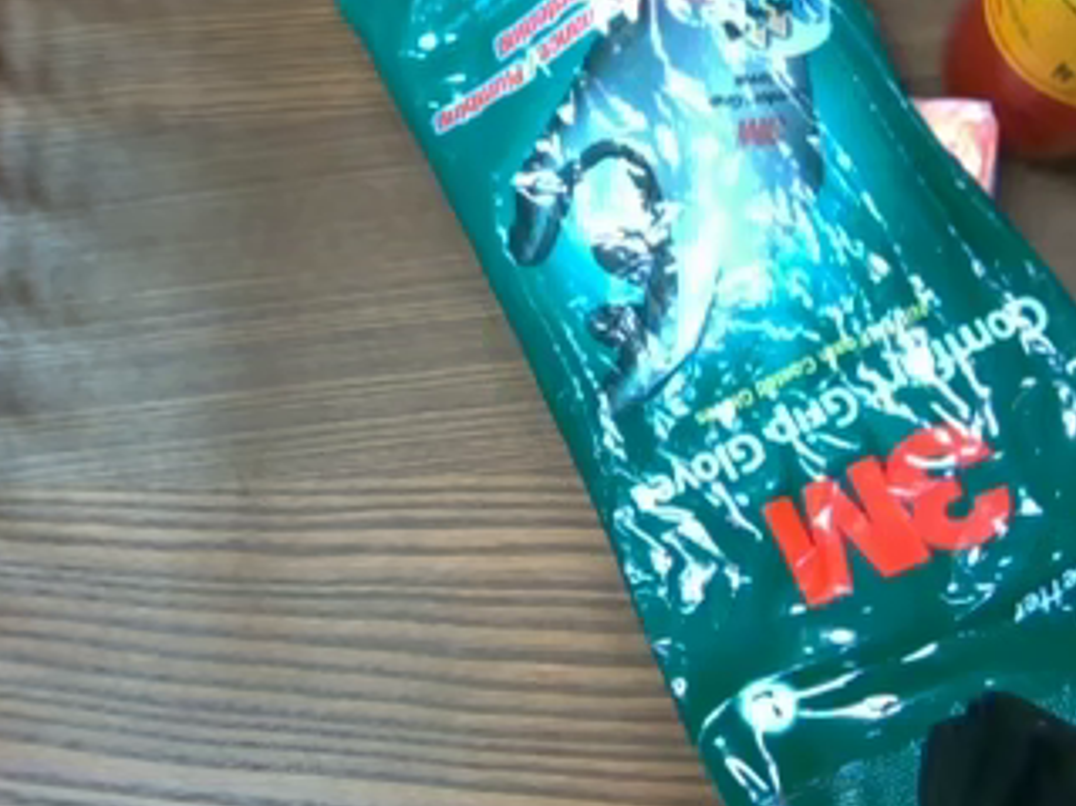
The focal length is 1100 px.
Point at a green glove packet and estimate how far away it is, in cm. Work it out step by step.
Location: (801, 396)
Edges: (596, 504), (1017, 231)
Size in pixels = √((1017 − 596)² + (504 − 231)²) = 502 px
True size ≈ 12.8 cm
Distance from the camera = focal length × true size / size in pixels = 1100 × 12.8 / 502 = 28.0 cm
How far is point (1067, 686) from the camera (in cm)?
25.7
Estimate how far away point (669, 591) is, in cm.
29.9
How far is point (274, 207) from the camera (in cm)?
35.3
